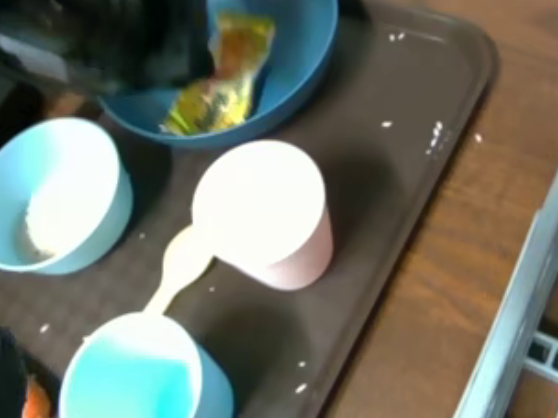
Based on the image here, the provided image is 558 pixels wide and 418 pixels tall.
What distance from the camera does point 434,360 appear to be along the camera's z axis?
36.0 cm

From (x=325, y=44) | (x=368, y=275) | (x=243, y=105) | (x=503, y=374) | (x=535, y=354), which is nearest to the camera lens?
(x=503, y=374)

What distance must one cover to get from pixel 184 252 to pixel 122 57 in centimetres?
14.6

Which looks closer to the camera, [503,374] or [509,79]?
[503,374]

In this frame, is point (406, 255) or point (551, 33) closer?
point (406, 255)

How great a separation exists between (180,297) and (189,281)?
0.045 ft

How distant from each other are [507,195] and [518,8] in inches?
6.47

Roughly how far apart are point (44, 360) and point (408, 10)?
0.375 m

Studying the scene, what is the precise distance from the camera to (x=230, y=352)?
0.394 meters

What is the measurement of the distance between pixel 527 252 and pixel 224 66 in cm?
27.1

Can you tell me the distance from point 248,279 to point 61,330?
0.139 metres

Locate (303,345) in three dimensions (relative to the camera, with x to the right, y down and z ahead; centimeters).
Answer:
(1.6, 8.5, 38.3)

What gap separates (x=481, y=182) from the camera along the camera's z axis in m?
0.398

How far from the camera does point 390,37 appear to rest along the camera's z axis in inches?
18.35

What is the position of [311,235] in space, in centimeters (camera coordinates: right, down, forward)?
(1.8, 1.4, 32.7)

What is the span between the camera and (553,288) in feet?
1.158

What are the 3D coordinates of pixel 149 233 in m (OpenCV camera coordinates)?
(-0.095, 0.018, 0.448)

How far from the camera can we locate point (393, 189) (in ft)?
1.348

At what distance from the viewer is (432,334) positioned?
367 mm

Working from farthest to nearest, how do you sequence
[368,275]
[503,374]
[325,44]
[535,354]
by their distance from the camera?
[325,44], [368,275], [535,354], [503,374]

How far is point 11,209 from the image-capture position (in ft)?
1.540

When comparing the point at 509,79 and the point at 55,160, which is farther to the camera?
the point at 55,160

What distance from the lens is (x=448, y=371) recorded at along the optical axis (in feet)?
1.167
